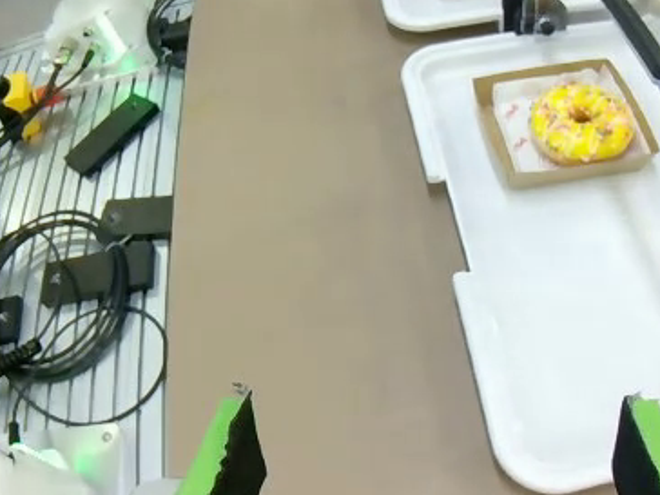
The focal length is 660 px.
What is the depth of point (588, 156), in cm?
55.9
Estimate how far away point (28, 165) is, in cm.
88.7
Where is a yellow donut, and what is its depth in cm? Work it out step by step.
Location: (582, 126)
Endpoints: (532, 124), (633, 124)
Size in the image = 633 - 532 = 101 px
Physical size ≈ 9.3 cm
Distance = focal length * physical size / size in the image = 660 * 9.3 / 101 = 60.8 cm
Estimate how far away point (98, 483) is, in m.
0.591
